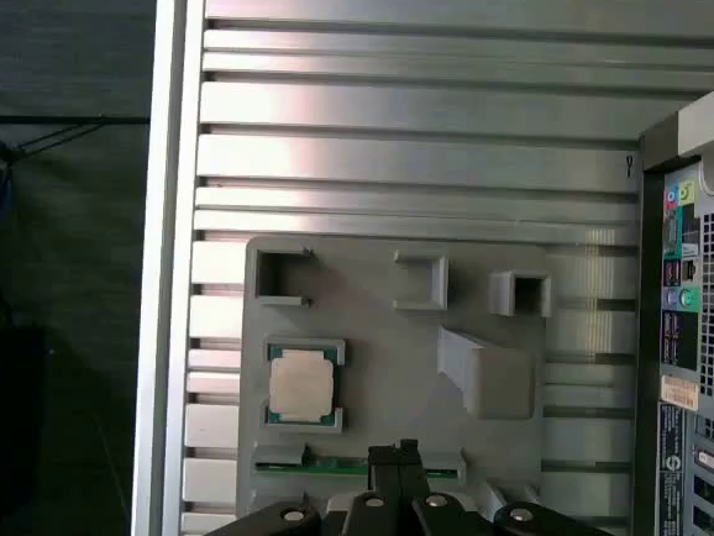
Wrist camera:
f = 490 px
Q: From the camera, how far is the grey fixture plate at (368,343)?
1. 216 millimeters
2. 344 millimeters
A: 2
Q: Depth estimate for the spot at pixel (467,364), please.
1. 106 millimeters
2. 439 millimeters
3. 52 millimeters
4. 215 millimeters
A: 4
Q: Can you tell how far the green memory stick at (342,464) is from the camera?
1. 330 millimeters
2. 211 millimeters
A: 1
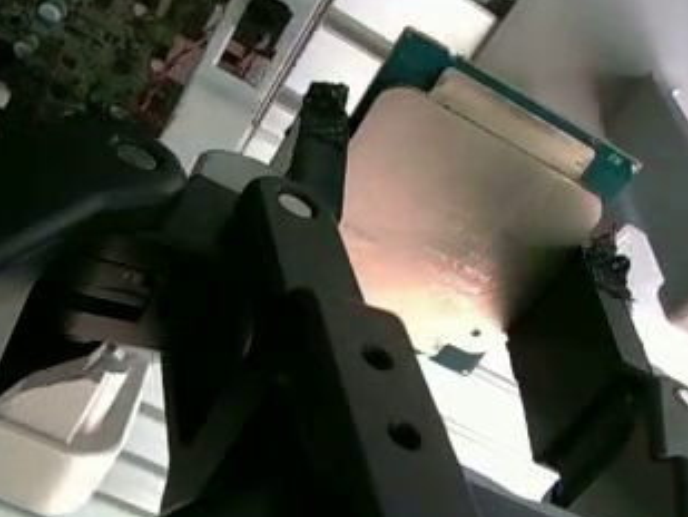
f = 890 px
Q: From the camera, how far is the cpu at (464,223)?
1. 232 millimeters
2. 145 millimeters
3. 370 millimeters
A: 2
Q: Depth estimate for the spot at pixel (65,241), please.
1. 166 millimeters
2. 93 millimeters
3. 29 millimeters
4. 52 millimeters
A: 2
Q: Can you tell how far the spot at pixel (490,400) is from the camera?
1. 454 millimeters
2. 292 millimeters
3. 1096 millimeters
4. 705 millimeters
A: 1
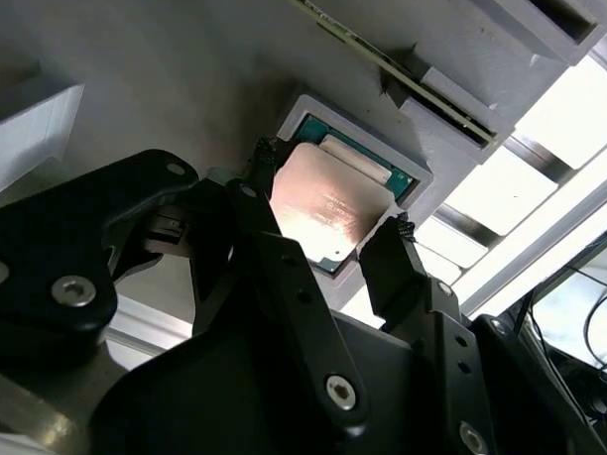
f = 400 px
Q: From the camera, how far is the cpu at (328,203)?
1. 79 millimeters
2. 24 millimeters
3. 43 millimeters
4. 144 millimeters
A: 4
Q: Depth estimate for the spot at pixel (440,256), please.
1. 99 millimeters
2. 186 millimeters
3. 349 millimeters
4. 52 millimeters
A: 2
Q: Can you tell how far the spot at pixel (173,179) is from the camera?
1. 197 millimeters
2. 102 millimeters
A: 2
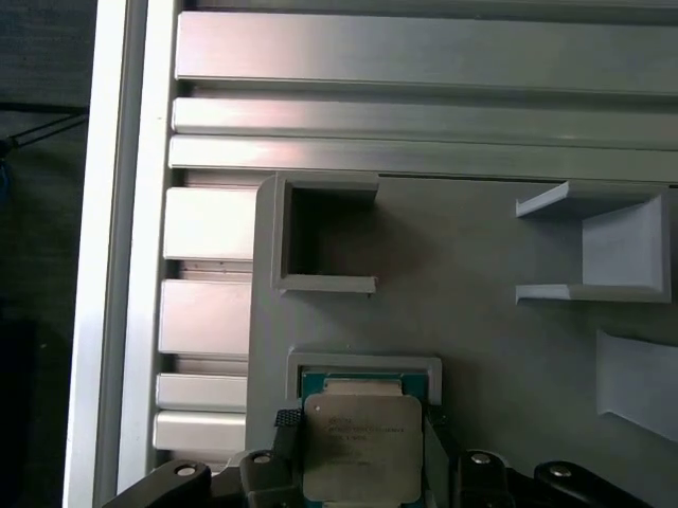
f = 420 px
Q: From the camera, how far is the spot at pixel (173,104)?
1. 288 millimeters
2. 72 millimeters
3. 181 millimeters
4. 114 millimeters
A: 3
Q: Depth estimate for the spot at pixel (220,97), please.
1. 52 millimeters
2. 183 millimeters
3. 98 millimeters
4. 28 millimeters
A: 2
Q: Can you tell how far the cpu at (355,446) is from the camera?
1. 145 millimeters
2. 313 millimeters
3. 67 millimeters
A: 1
